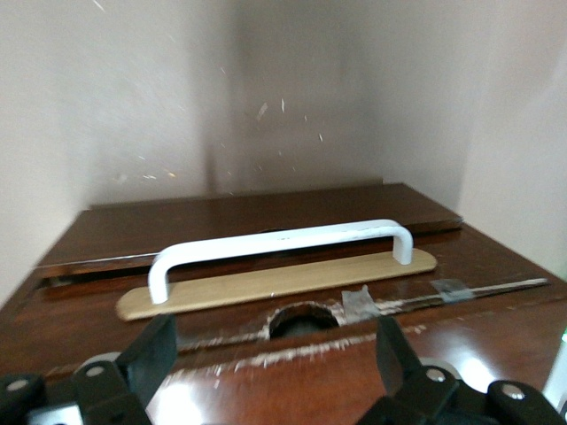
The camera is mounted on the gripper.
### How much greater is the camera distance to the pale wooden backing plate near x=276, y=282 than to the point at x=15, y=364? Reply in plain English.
Measured from the camera, the pale wooden backing plate near x=276, y=282 sits behind the point at x=15, y=364 by 2.2 inches.

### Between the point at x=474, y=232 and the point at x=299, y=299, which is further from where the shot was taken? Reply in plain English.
Comparing how far the point at x=299, y=299 and the point at x=474, y=232 are from the camera, the farther is the point at x=474, y=232.

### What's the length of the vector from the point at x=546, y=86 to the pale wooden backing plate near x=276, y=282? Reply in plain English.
distance from the point at x=546, y=86 to the pale wooden backing plate near x=276, y=282 is roughly 15.4 inches

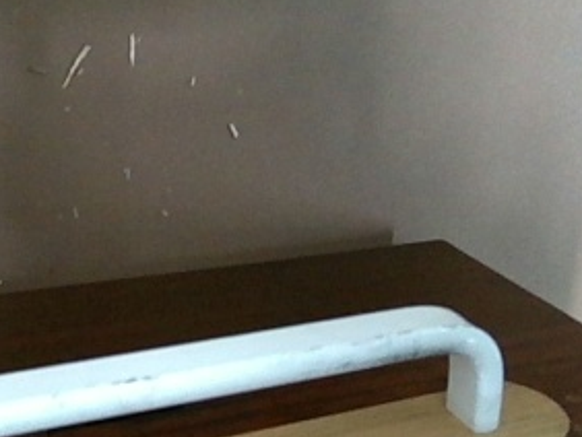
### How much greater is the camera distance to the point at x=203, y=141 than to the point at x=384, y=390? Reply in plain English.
Measured from the camera, the point at x=203, y=141 sits behind the point at x=384, y=390 by 3.5 inches.

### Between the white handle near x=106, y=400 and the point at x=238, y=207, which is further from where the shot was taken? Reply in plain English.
Comparing how far the point at x=238, y=207 and the white handle near x=106, y=400 are from the camera, the farther is the point at x=238, y=207.

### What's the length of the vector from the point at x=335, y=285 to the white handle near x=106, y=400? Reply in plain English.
distance from the point at x=335, y=285 to the white handle near x=106, y=400 is roughly 6.6 inches

